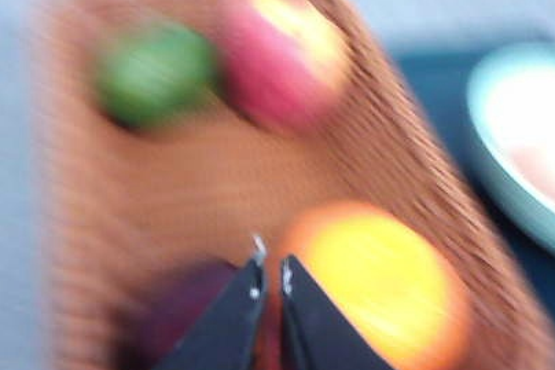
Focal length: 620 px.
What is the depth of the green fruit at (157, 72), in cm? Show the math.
Actual size ≈ 7.2 cm
Opposite edges: (97, 95), (214, 51)
Apparent size = √((214 − 97)² + (95 − 51)²) = 125 px
Distance from the camera = focal length × actual size / apparent size = 620 × 7.2 / 125 = 35.7 cm
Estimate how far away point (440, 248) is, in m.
0.31
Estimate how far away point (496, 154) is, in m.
0.35
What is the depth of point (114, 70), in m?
0.35
